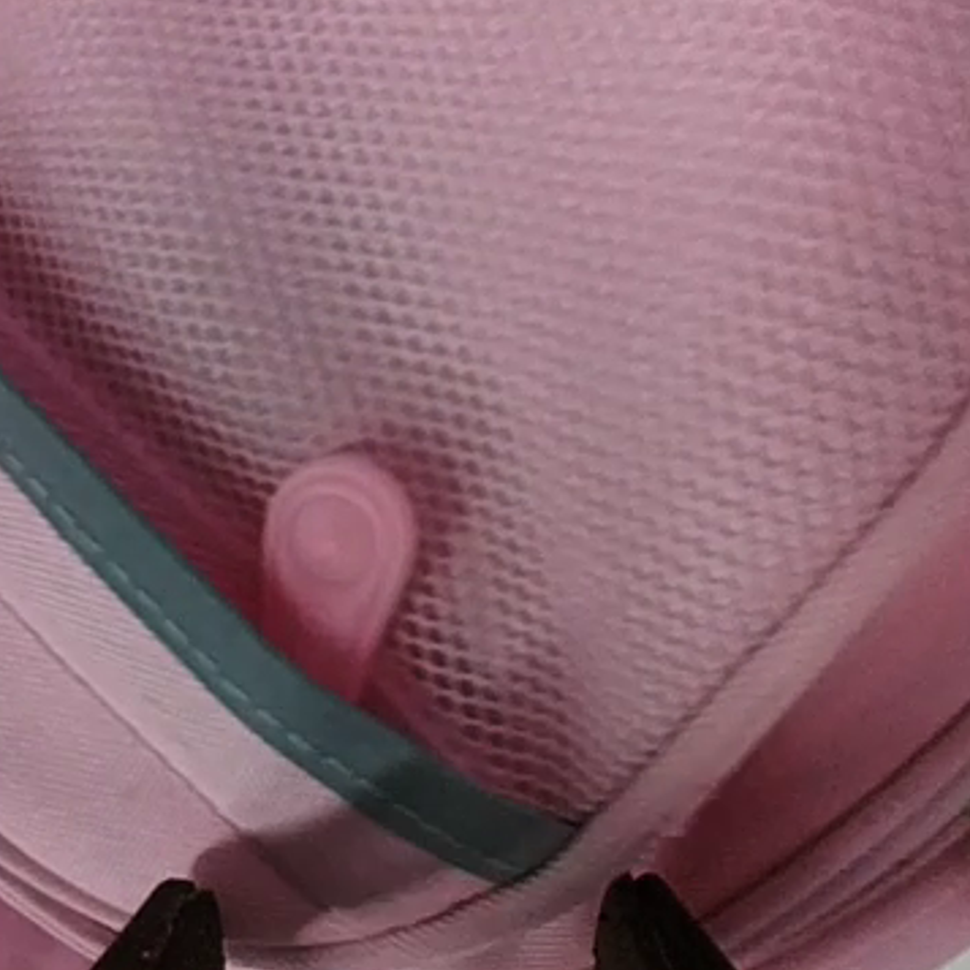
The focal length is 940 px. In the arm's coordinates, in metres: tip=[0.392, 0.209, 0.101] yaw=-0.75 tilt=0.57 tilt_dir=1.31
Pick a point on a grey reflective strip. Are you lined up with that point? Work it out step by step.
Grey reflective strip: pixel (471, 827)
Where the gripper would land: (438, 916)
Error right in the image ≈ 0.005 m
Error up in the image ≈ 0.013 m
Image right, in the arm's axes = (cos(yaw), sin(yaw)) = (cos(-0.75), sin(-0.75)) = (0.732, -0.682)
Image up, in the arm's axes = (-sin(yaw), cos(yaw)) = (0.682, 0.732)
Move = error right * image right + error up * image up = 0.005 * (0.732, -0.682) + 0.013 * (0.682, 0.732) = (0.013, 0.006) m
New position = tip + move = (0.392, 0.209) + (0.013, 0.006) = (0.405, 0.215) m
Distance to move = sqrt(0.013^2 + 0.006^2) = 0.014 m
Lined up (within 0.02 m)? 0.014 < 0.02, so yes
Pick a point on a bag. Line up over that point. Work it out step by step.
Bag: pixel (398, 370)
Where the gripper would land: (438, 916)
Error right in the image ≈ -0.002 m
Error up in the image ≈ 0.058 m
Image right, in the arm's axes = (cos(yaw), sin(yaw)) = (cos(-0.75), sin(-0.75)) = (0.732, -0.682)
Image up, in the arm's axes = (-sin(yaw), cos(yaw)) = (0.682, 0.732)
Move = error right * image right + error up * image up = -0.002 * (0.732, -0.682) + 0.058 * (0.682, 0.732) = (0.038, 0.044) m
New position = tip + move = (0.392, 0.209) + (0.038, 0.044) = (0.430, 0.253) m
Distance to move = sqrt(0.038^2 + 0.044^2) = 0.058 m
Lined up to begin with (within 0.02 m)? 0.058 >= 0.02, so no
